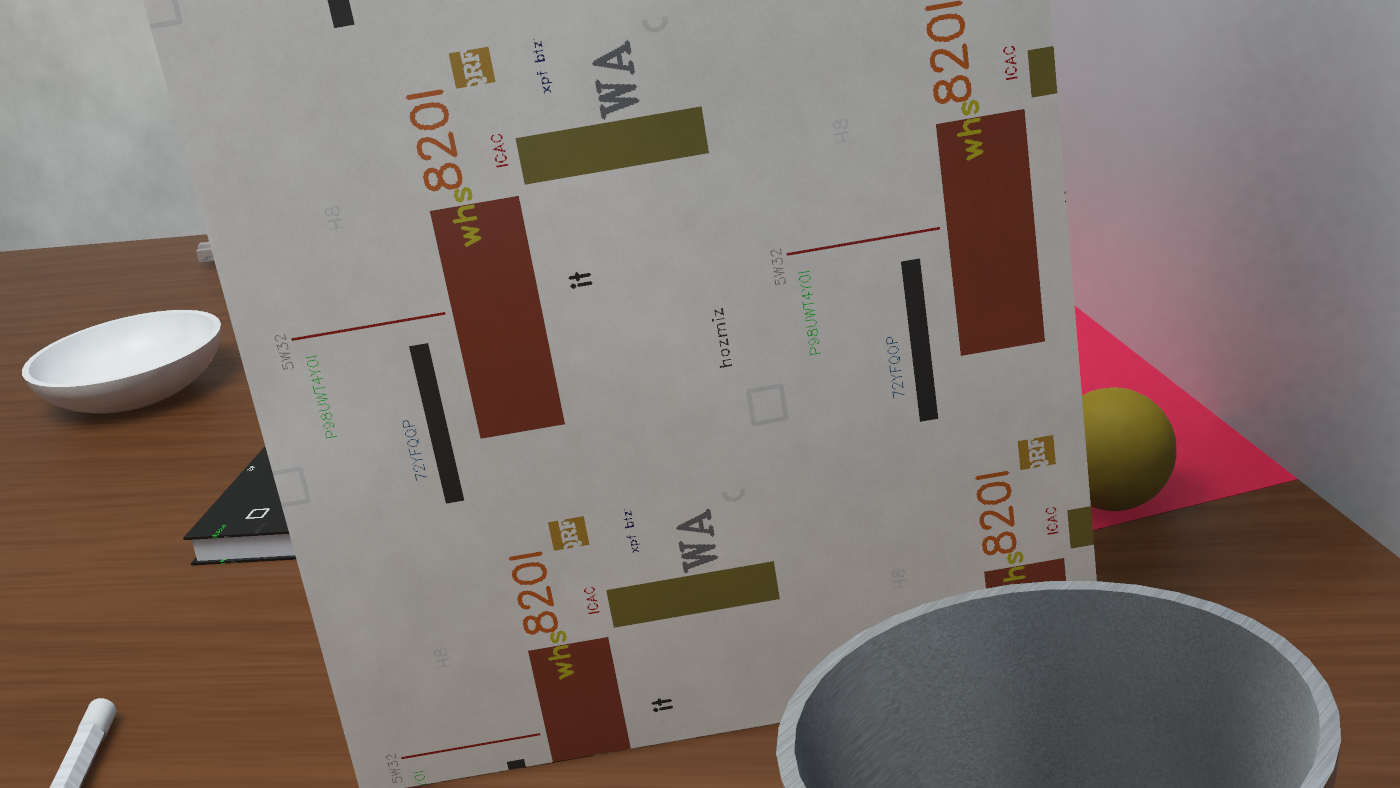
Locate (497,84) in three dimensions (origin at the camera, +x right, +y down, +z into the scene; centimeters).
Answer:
(-4.8, -7.4, 43.2)

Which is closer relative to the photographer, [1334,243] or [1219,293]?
[1334,243]

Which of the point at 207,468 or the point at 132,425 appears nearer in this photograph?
the point at 207,468

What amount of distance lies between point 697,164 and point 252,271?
0.113 metres

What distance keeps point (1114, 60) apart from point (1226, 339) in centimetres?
11.4

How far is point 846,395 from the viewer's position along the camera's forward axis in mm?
469

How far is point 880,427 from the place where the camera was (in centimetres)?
47.3

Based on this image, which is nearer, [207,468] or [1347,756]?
[1347,756]

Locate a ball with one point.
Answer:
[1126,448]

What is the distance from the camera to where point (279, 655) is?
0.587 metres

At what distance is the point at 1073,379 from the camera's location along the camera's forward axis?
472 millimetres

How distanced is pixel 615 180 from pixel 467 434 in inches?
3.04

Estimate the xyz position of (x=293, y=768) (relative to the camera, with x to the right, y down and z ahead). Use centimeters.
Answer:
(-11.8, 10.8, 52.4)

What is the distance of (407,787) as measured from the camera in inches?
19.86

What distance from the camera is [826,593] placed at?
49.0 cm

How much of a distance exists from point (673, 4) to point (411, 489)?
0.142m

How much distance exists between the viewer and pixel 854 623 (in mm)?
495

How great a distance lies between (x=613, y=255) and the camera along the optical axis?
450mm
